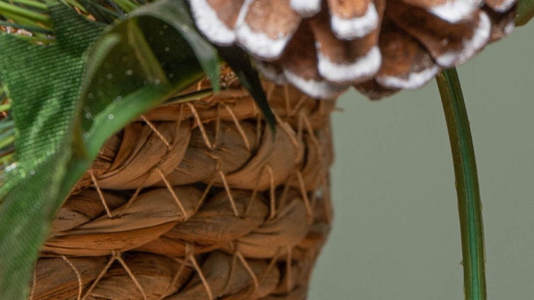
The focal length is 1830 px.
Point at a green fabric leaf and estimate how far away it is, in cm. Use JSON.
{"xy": [249, 81], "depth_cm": 30.7}
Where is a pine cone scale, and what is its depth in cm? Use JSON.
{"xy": [264, 10], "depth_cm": 28.7}
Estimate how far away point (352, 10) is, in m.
0.285
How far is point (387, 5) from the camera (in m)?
0.294
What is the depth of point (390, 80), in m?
0.294
